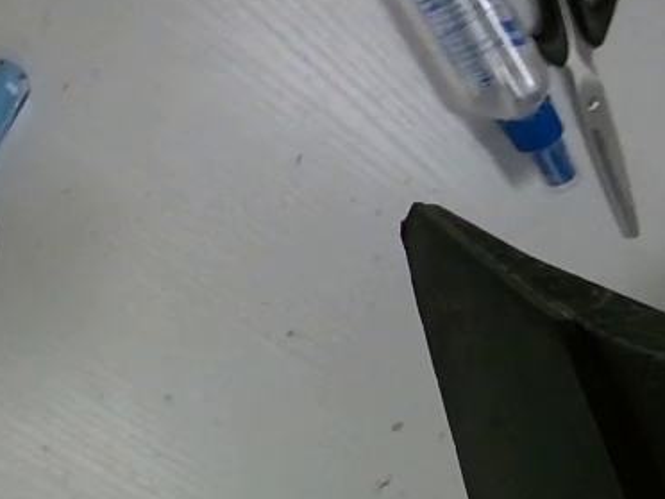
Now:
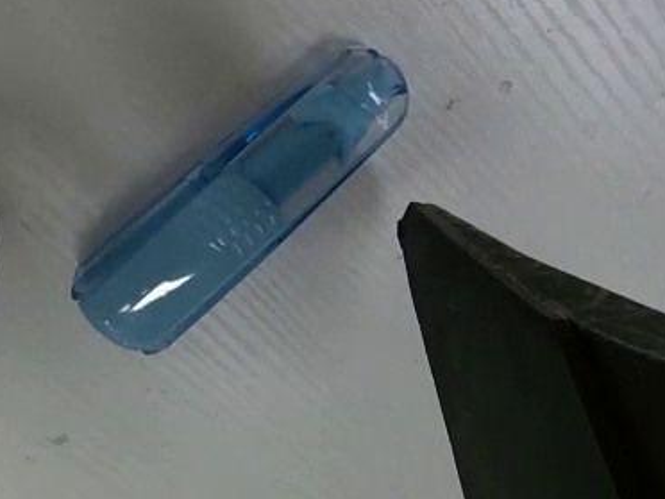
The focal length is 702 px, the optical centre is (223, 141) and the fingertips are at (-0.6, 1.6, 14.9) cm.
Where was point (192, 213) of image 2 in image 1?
out of view
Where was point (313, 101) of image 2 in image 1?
out of view
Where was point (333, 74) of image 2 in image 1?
out of view
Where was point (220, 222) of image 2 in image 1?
out of view
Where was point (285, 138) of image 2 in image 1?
out of view
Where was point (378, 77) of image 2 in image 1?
[8, 76]
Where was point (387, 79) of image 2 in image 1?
[14, 76]
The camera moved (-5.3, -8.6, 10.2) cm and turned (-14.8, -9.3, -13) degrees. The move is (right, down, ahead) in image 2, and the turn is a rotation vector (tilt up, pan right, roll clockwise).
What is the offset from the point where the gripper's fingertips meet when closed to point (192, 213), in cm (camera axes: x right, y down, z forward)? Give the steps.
Match in image 1: out of view, so can't triangulate
Depth by eye ≈ 14.5 cm
Right of the camera = (x - centre x) · depth / focal length = (192 - 223) · 14.5 / 702 = -0.6 cm
Down from the camera = (y - centre y) · depth / focal length = (213 - 141) · 14.5 / 702 = 1.5 cm
Offset = (right, down, depth) - fingertips = (-0.6, 1.5, 14.5) - (-0.6, 1.6, 14.9) = (0.0, -0.1, -0.4) cm
If I closed now, would that point be between the fingertips? yes
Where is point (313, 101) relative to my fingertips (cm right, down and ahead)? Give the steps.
Match in image 1: out of view, so can't triangulate
Depth by eye ≈ 14.1 cm
Right of the camera = (x - centre x) · depth / focal length = (313 - 223) · 14.1 / 702 = 1.8 cm
Down from the camera = (y - centre y) · depth / focal length = (101 - 141) · 14.1 / 702 = -0.8 cm
Offset = (right, down, depth) - fingertips = (1.8, -0.8, 14.1) - (-0.6, 1.6, 14.9) = (2.4, -2.4, -0.8) cm
If I closed now, would that point be between the fingertips? no
